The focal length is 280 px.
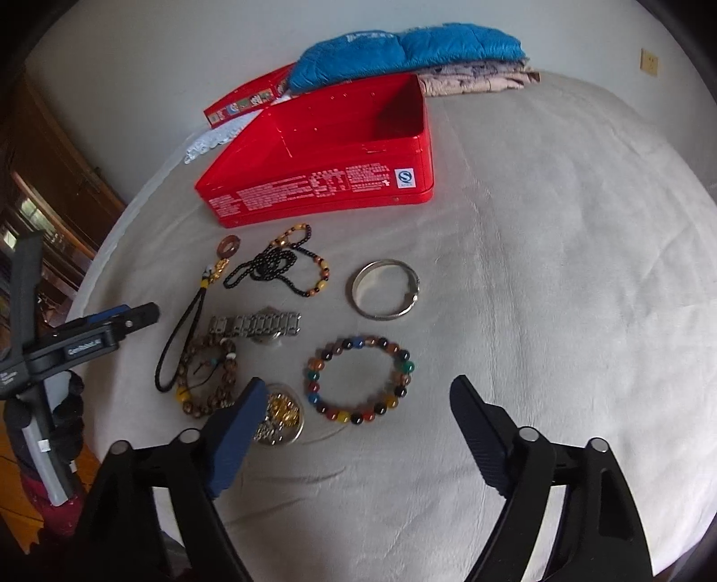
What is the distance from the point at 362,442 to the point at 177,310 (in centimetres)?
23.6

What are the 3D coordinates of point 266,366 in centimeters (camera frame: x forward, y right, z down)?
(19.2, -6.8, 4.5)

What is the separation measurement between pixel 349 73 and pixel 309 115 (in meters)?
0.144

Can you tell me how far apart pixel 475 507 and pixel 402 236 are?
0.661 ft

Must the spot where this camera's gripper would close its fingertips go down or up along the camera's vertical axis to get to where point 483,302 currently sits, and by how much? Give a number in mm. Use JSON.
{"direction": "up", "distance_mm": 38}

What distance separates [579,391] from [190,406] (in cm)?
28.6

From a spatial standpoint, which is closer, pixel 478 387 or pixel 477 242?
pixel 478 387

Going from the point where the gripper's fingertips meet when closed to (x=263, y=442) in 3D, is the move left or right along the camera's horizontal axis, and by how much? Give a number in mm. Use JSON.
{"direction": "left", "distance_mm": 66}

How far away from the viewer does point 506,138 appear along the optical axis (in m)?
0.258

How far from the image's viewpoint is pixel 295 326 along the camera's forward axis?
0.640 feet

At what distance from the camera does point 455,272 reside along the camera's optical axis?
0.189 metres

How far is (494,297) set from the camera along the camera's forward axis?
0.562 ft

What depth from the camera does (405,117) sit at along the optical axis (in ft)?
1.091

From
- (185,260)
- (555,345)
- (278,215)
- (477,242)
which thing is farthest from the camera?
(185,260)

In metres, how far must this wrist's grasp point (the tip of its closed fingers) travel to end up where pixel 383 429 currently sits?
0.045

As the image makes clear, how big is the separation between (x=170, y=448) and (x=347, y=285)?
16.7cm

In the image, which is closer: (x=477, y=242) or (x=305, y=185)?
(x=477, y=242)

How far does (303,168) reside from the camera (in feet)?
0.700

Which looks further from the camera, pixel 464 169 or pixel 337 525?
pixel 464 169

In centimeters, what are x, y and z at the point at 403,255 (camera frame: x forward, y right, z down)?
(20.8, 3.5, -3.8)

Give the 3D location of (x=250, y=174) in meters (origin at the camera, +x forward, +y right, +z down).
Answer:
(0.222, -0.100, -0.122)

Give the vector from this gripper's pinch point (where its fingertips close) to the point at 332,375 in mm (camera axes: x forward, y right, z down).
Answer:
(47, -18, 10)

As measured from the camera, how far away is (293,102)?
337 millimetres

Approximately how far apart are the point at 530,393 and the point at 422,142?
7.54 inches

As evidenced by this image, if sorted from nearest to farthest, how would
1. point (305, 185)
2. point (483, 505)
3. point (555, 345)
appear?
point (483, 505) < point (555, 345) < point (305, 185)

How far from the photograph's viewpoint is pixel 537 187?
0.684 feet

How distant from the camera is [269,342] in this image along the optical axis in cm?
20.2
